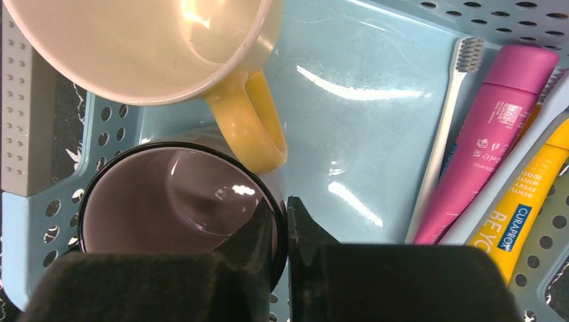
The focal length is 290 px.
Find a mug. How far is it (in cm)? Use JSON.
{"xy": [172, 197], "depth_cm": 16.9}
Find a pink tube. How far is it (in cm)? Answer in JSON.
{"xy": [524, 64], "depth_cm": 15.5}
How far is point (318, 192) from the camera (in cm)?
20.8
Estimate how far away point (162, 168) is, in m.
0.159
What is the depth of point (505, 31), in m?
0.158
